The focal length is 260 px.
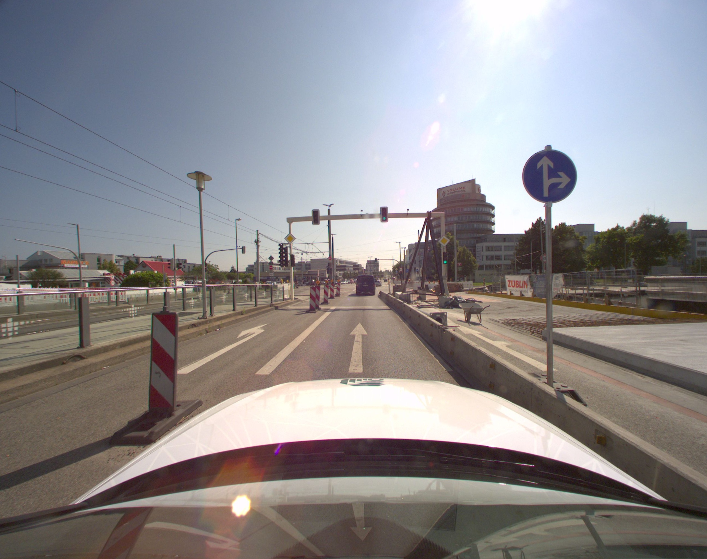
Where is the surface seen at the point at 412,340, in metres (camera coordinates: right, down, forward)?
(1.32, 1.51, 6.42)

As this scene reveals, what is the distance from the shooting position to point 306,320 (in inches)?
391

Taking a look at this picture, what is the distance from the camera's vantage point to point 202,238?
327 inches

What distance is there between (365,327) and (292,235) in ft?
39.8

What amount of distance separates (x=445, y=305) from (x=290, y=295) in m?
10.7

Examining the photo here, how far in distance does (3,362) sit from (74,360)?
29.4 inches

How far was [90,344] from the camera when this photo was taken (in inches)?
193

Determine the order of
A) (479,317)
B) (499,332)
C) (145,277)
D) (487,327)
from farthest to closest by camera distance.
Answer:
(145,277) > (479,317) > (487,327) > (499,332)

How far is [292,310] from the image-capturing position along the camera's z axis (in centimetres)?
1341

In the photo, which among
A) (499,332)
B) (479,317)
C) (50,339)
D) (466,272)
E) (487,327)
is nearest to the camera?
(50,339)

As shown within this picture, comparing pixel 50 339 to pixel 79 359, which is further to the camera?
pixel 50 339

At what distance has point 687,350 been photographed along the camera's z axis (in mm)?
4536

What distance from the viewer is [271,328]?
8218mm

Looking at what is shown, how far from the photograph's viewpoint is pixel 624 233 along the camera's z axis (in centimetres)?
6852

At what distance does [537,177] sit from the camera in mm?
2989

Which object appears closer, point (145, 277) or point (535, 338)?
point (535, 338)

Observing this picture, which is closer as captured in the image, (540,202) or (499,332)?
(540,202)

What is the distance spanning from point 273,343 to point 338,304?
382 inches

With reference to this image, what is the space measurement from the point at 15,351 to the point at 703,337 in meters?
12.9

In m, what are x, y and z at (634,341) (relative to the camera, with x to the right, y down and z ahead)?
(5.45, 1.25, 5.23)

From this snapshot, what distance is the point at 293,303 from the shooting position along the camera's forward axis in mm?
16499

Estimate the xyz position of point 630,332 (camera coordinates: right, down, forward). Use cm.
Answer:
(619, 121, 601)

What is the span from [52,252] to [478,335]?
11259 cm
